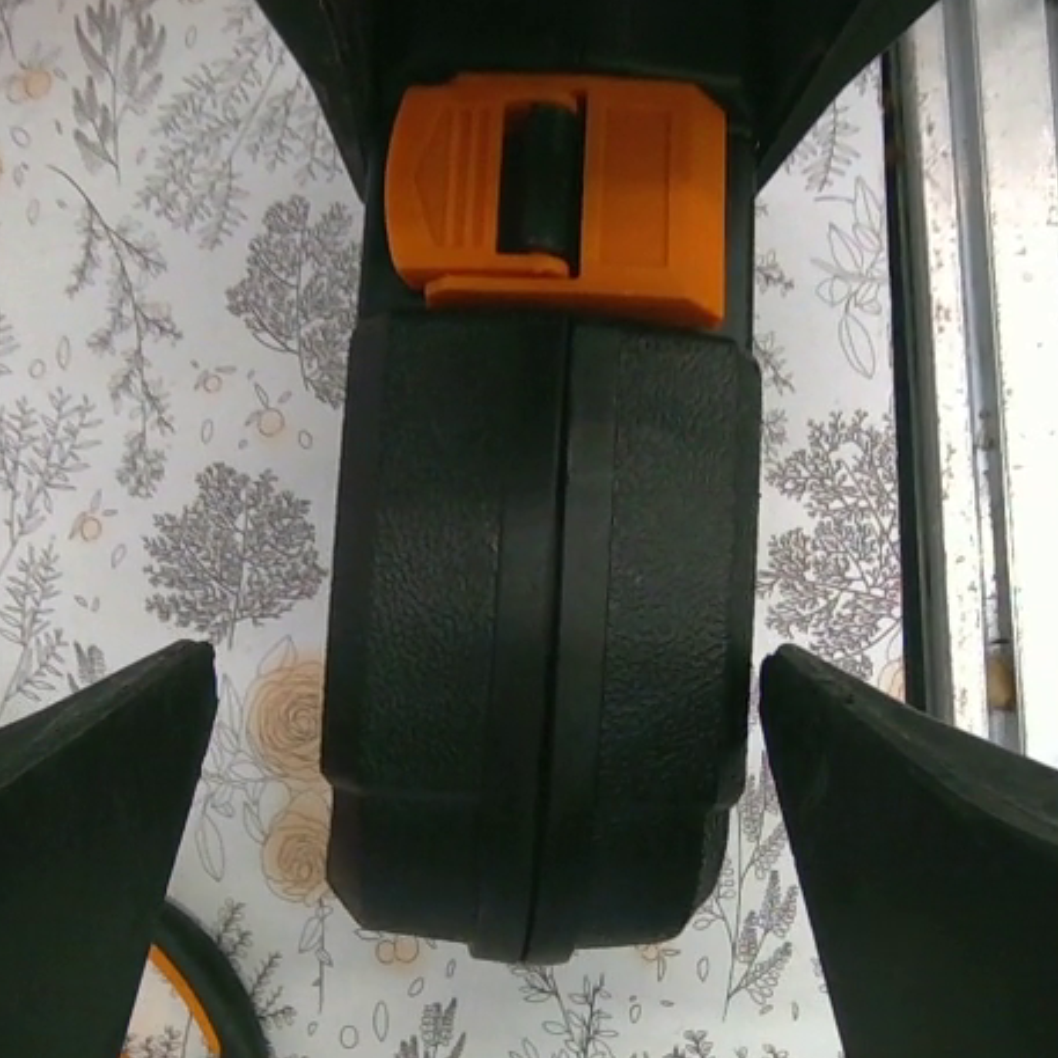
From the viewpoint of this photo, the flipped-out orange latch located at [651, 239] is 14 centimeters away.
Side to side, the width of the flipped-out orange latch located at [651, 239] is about 4 centimeters.
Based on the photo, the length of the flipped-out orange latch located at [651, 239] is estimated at 5 centimeters.
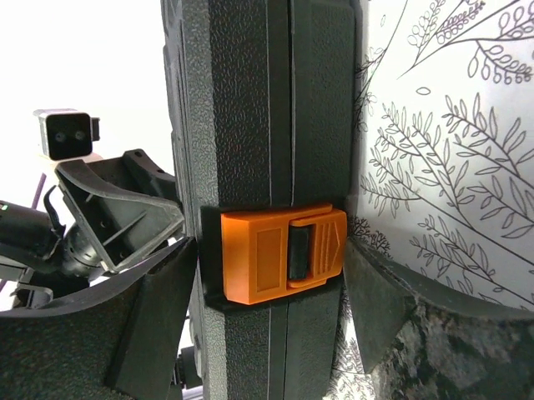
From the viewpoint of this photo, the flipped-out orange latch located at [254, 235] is 12 centimeters away.
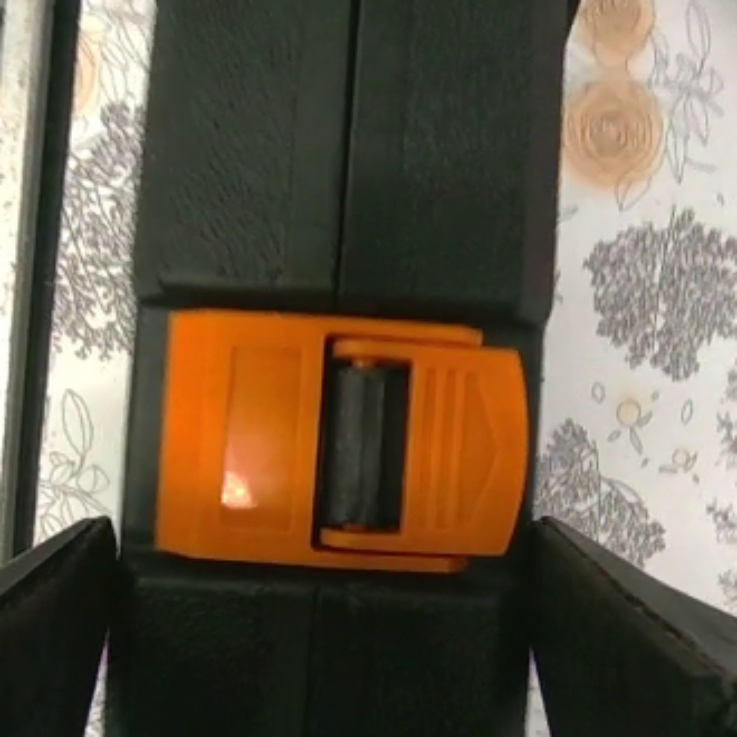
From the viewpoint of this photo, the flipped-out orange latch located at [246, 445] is 13 centimeters away.
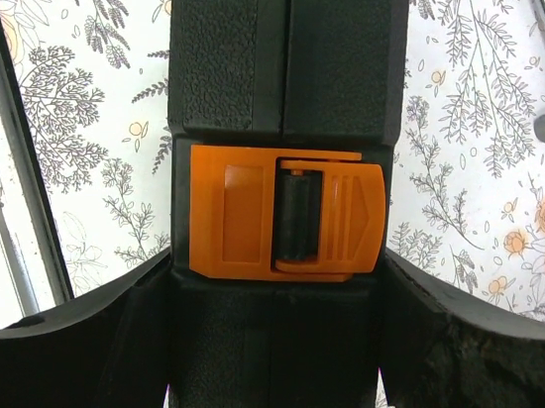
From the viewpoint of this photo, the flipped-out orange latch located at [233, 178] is 11 centimeters away.
